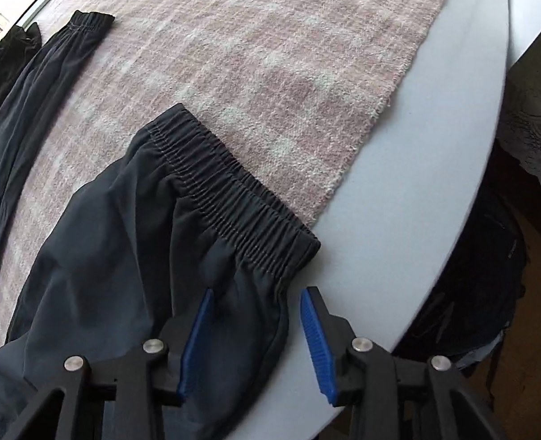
> Give me the range from the camera to point (x=350, y=226). Round it.
13 cm.
> Is it point (x=341, y=324) or point (x=58, y=69) that's closer to the camera?
Point (x=341, y=324).
> Find the distance between point (x=213, y=237) and point (x=58, y=69). Round it.
25 cm.
> Tell me the distance from the viewpoint to point (x=134, y=101). Round it.
17 cm.
> Looking at this photo, what's the depth of point (x=224, y=336)? Round it.
12 cm.
> Determine the distance from point (x=350, y=226) to point (x=384, y=246). Round it.
2 cm.
> Find the distance between point (x=213, y=237) and the camera. Round it.
13 cm.
